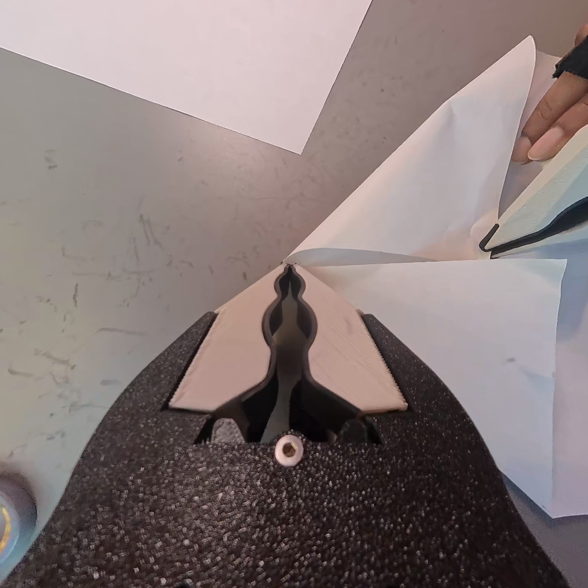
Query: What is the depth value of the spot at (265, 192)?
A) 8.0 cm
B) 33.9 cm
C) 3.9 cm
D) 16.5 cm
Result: D
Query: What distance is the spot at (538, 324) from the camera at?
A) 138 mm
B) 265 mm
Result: A
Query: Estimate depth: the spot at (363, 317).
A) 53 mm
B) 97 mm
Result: B
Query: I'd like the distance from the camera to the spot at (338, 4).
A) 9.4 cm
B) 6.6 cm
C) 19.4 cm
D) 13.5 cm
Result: C
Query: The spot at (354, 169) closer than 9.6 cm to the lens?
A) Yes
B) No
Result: B
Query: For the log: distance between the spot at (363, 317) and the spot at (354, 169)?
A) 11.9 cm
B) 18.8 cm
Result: A
